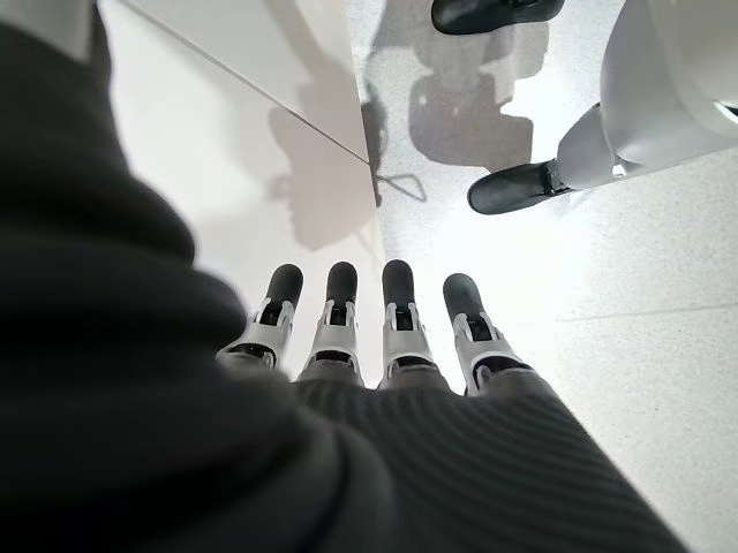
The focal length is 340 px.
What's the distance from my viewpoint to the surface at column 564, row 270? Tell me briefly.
The range from the camera to the surface at column 564, row 270 is 49.5cm.
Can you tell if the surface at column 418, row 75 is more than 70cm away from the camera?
no
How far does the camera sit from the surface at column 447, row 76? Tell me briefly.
Measured from the camera, the surface at column 447, row 76 is 49.6cm away.
